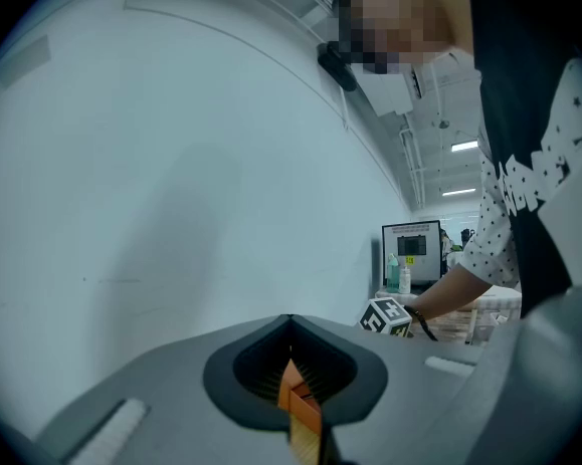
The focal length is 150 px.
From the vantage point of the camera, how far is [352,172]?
1038 mm

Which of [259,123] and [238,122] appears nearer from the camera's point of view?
[238,122]

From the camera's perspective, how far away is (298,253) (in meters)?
0.57

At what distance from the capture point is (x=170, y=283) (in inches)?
11.01

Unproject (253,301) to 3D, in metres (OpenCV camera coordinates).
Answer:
(-0.111, 0.208, 0.420)

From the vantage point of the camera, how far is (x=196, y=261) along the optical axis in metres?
0.33

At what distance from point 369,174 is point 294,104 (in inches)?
39.97

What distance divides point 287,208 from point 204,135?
0.36 metres

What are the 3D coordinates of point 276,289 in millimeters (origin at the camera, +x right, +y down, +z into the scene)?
(-47, 191, 484)

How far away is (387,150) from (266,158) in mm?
3329

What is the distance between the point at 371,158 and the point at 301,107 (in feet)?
3.88

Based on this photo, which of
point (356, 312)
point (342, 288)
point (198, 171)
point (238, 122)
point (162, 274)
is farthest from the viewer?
point (356, 312)

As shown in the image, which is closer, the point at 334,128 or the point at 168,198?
the point at 168,198

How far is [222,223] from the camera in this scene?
0.39 meters

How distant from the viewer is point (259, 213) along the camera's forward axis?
0.47 metres

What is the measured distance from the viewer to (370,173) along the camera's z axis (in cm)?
138.3

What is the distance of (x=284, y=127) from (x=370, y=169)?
117.7 centimetres

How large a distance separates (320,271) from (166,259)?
0.56 metres

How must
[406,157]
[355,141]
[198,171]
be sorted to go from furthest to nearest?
[406,157]
[355,141]
[198,171]

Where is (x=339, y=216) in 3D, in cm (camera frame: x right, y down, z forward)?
(26.6, -9.1, 82.0)

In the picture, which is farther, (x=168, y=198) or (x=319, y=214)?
(x=319, y=214)

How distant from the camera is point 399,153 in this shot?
292.0 cm

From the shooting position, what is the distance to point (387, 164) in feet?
7.54
